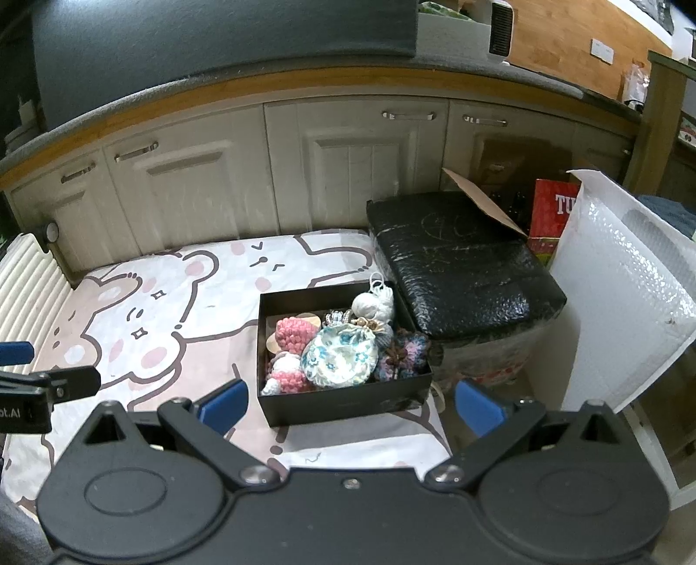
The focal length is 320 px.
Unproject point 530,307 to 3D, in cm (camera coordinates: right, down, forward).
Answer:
(24.5, 0.9, 40.1)

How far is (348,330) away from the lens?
0.395 meters

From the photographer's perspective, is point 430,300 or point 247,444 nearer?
point 247,444

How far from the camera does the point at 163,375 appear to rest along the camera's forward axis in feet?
1.341

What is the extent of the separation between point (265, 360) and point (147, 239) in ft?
1.543

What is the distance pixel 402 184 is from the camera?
0.635 m

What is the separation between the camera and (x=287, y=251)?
630 mm

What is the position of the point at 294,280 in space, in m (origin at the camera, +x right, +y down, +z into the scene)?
(-0.106, -0.037, 0.569)

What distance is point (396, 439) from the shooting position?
34.9cm

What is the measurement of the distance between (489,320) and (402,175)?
14.47 inches

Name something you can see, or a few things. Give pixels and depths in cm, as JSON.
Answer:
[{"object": "dark purple-and-blue crocheted flower", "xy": [406, 353], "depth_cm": 35.9}, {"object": "pink knitted ball", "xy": [296, 332], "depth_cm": 38.2}, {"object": "open black rectangular cardboard box", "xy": [349, 403], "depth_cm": 34.8}, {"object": "white bubble-wrap mailer", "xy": [621, 295], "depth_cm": 34.0}]

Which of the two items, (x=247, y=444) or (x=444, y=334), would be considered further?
(x=444, y=334)

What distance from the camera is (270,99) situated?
46.2 cm

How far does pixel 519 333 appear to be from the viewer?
16.03 inches

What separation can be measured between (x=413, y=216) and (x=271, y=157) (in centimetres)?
28.9

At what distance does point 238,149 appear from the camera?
0.527 meters

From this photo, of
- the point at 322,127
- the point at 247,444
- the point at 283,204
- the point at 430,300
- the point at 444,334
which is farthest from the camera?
the point at 283,204

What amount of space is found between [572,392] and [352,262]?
46.6cm
